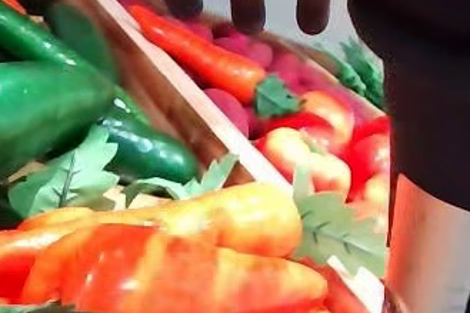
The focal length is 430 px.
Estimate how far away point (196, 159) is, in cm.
28.5
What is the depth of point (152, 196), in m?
0.219
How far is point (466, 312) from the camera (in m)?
0.086
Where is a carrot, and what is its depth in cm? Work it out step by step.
Pixel: (222, 69)
Opposite edges: (141, 29), (256, 87)
Apparent size = sqrt((256 - 141)**2 + (87 - 29)**2) = 129 px
True size ~ 13.2 cm
Depth = focal length * true size / apparent size = 430 * 13.2 / 129 = 44.0 cm
